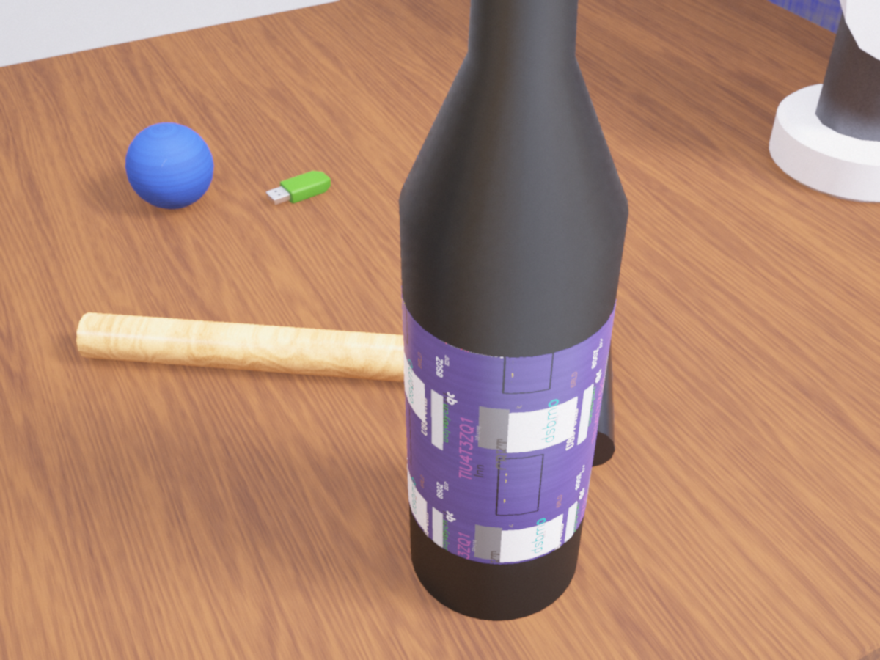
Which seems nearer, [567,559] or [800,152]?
[567,559]

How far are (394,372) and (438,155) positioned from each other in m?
0.23

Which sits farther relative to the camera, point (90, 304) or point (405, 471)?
point (90, 304)

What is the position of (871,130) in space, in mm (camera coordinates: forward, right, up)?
(651, 290, 134)

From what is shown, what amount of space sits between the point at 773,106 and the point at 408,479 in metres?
0.52

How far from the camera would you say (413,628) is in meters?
0.41

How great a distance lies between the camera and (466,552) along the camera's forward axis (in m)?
0.39

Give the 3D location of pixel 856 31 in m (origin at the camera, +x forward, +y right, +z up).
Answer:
(0.597, 0.257, 0.185)

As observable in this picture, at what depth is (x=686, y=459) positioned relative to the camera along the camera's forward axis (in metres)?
0.48

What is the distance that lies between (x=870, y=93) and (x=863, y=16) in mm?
63

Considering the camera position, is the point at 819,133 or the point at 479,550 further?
the point at 819,133

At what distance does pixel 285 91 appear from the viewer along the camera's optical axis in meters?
0.79

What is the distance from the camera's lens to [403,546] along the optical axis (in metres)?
0.44

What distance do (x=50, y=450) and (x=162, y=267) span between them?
157 millimetres

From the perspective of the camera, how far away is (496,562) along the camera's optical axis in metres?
0.39

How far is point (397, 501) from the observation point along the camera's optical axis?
0.46 meters

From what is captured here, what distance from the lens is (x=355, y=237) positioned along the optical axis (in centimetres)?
63.1

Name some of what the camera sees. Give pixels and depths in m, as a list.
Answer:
- plug (300, 188): 0.658 m
